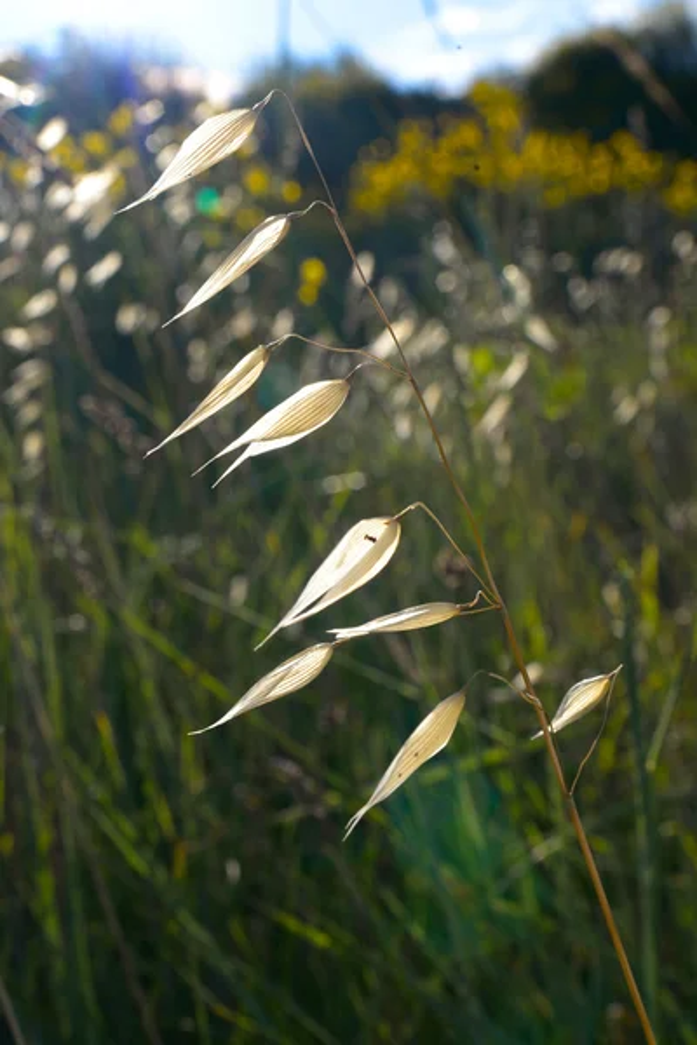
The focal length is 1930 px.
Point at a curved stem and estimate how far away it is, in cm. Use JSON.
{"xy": [338, 349], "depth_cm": 24.2}
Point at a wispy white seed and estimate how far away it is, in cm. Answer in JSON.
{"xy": [415, 751], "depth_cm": 24.8}
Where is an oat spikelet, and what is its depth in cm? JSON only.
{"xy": [288, 422], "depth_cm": 25.0}
